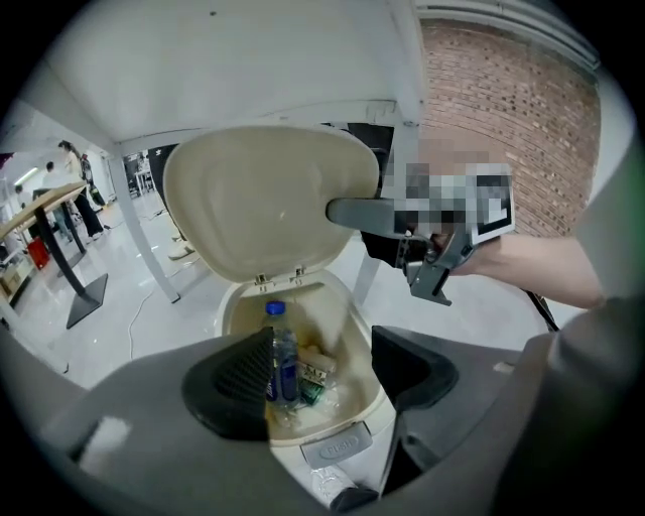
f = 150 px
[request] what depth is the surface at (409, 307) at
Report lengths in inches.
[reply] 28.3 in.
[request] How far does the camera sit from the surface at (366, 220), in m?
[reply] 0.131 m.
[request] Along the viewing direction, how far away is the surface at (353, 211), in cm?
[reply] 13.4 cm.
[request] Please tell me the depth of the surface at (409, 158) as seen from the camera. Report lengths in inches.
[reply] 10.0 in.
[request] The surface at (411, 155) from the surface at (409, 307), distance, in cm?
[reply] 73.5 cm.
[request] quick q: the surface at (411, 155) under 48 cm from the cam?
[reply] Yep.
